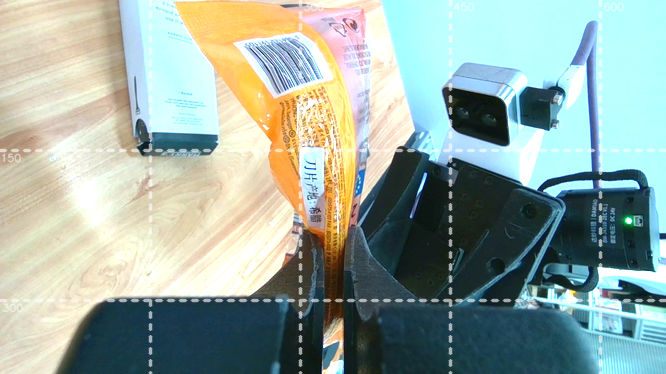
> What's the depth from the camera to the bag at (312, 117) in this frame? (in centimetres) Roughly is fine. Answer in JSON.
{"result_cm": 10}
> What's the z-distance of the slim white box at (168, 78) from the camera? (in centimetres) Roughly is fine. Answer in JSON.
{"result_cm": 24}
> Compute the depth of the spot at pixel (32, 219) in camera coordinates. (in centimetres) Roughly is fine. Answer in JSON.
{"result_cm": 21}
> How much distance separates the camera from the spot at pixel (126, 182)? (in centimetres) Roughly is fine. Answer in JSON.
{"result_cm": 25}
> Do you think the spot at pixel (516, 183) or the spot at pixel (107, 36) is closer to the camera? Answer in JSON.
{"result": "spot at pixel (516, 183)"}
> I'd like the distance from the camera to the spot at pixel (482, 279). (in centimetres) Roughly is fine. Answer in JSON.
{"result_cm": 17}
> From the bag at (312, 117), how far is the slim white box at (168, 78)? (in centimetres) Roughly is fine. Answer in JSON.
{"result_cm": 19}
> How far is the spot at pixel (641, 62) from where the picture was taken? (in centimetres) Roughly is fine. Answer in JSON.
{"result_cm": 51}
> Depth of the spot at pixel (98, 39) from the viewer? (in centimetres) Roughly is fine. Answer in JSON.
{"result_cm": 24}
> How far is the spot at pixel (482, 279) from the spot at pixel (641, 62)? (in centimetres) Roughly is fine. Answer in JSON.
{"result_cm": 57}
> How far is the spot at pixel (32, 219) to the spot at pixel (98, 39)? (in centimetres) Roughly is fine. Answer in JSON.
{"result_cm": 13}
